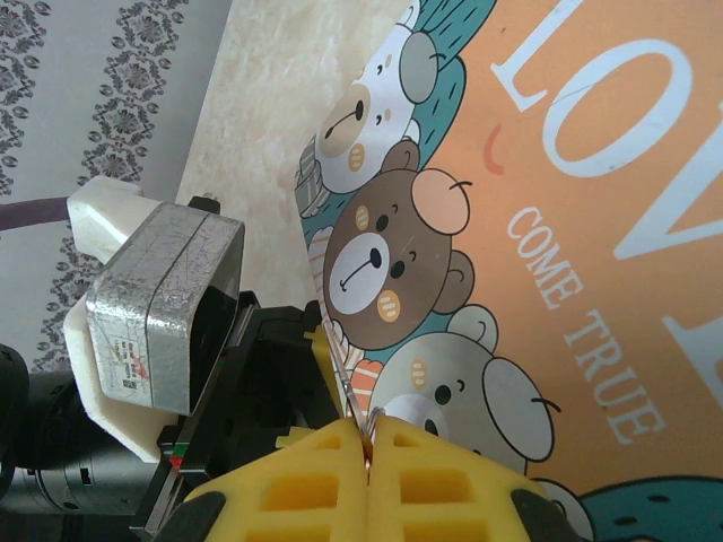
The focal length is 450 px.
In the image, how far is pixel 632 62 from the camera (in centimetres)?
7.4

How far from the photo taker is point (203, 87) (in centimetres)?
61.2

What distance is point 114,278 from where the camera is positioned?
0.335 feet

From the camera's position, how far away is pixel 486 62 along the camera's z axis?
0.324 feet

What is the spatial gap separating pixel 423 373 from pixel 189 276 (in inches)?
2.41

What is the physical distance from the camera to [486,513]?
5.9 centimetres

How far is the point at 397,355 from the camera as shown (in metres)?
0.11

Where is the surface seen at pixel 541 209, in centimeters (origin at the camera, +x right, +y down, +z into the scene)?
(3.4, -1.2, 8.3)

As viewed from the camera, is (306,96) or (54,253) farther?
(54,253)

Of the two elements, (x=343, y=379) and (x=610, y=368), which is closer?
(x=610, y=368)

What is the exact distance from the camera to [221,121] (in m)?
0.48

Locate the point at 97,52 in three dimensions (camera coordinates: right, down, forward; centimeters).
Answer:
(-32.3, -27.3, 53.8)

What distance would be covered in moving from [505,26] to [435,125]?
1.00 inches

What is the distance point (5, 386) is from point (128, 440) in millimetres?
52

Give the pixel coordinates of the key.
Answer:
[364, 424]

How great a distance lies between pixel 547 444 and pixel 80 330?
0.11 metres

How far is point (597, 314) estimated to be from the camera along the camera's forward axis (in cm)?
7.3

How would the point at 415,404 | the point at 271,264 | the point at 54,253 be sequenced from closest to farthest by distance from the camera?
the point at 415,404, the point at 271,264, the point at 54,253
